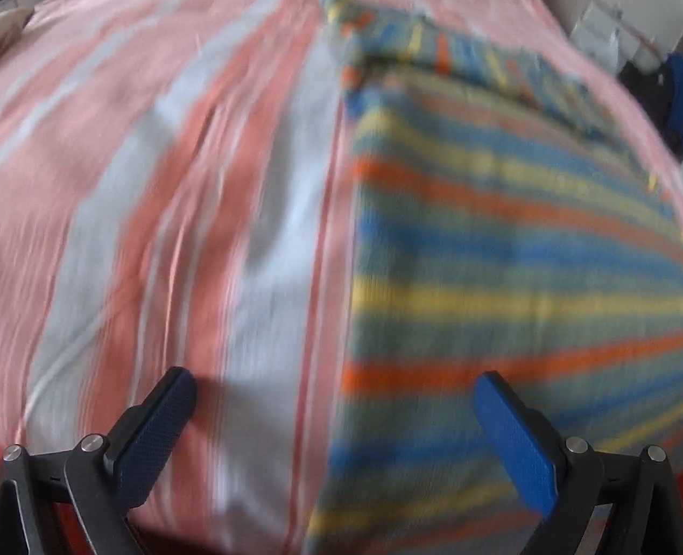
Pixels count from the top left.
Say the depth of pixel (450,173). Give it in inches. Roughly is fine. 5 in.
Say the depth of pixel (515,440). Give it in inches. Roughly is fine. 3 in.
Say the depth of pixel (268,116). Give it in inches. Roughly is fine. 5 in.
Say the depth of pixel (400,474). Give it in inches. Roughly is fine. 3 in.
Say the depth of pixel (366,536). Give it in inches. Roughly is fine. 3 in.
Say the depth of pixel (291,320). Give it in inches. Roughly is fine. 4 in.
